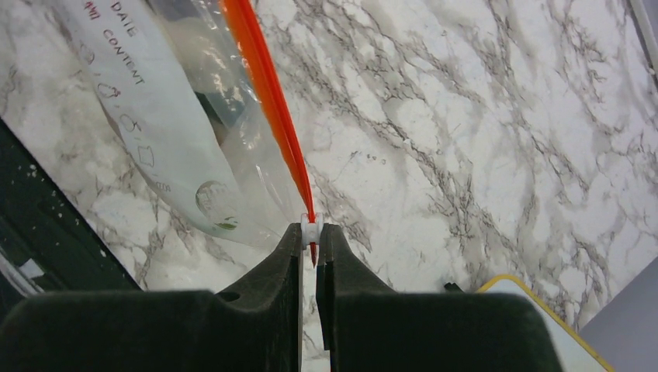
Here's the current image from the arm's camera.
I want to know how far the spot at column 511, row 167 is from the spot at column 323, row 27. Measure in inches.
11.3
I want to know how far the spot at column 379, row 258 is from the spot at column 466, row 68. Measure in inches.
9.7
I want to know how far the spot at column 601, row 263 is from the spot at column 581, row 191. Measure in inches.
4.5
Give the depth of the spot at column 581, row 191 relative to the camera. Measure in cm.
46.3
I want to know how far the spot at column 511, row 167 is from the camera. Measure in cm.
42.6
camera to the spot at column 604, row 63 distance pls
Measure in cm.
46.0
